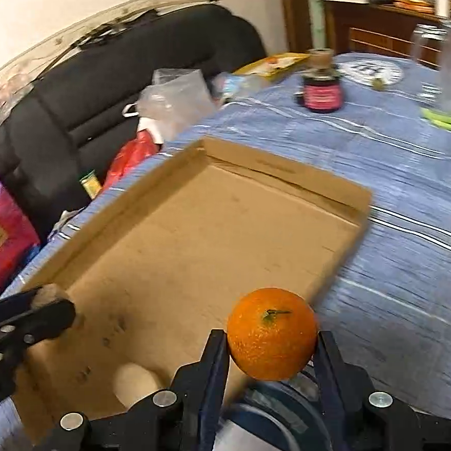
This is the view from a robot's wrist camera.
Operator: Which way should the dark jar be pushed to move it toward the nearest side edge of the photo, right or left?
Robot: right
Operator: If this image were a map with north pointing up, which of the pale round fruit @ [135, 383] or the dark jar would lie further north?
Robot: the dark jar
Operator: A helper must lay a rope straight from the camera to one object. Which requires the longest rope, the orange @ [271, 334] or the dark jar?
Robot: the dark jar
Operator: If the pale round fruit @ [135, 383] is struck on the side facing toward the dark jar, which way does it get knocked from the camera's view, right or left?
Robot: left
Operator: If the arm drove the camera straight at either of the orange @ [271, 334] or the pale round fruit @ [135, 383] at the same speed, which would leave more time to stop before impact?
Robot: the pale round fruit
Operator: In a depth map from this camera where larger values mean farther, would the pale round fruit @ [135, 383] have a smaller value than the dark jar?
Robot: yes
